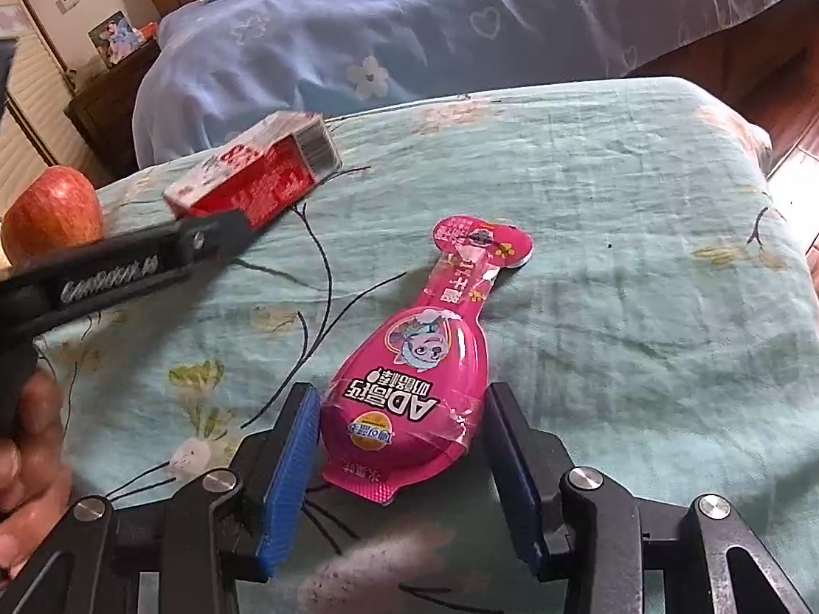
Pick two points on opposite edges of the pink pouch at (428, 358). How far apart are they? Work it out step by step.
Physical size ~ 3.5 cm
Endpoints: (366, 339), (488, 377)
Size in the image = sqrt((488 - 366)**2 + (377 - 339)**2) = 128 px
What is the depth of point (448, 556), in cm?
9.6
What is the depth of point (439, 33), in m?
0.41
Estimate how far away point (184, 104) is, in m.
0.38
